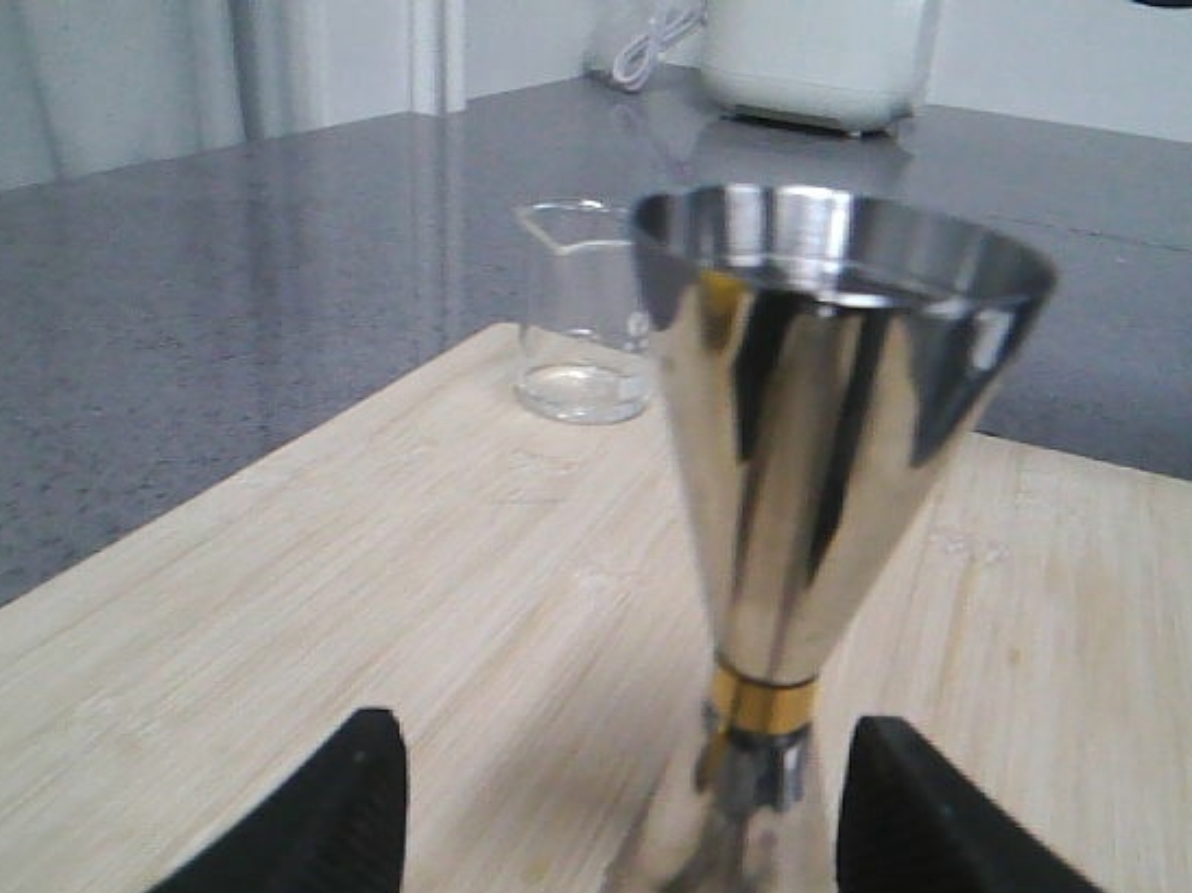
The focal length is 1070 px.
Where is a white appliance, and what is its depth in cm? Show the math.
Location: (817, 53)
Endpoints: (699, 68), (928, 68)
Size in pixels = 928 − 699 = 229 px
Actual size ≈ 21.0 cm
Distance = focal length × actual size / size in pixels = 1070 × 21.0 / 229 = 98.1 cm
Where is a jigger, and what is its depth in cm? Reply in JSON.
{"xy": [828, 437], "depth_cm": 11.1}
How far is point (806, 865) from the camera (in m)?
0.159
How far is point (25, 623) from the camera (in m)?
0.228
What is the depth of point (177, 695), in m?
0.213
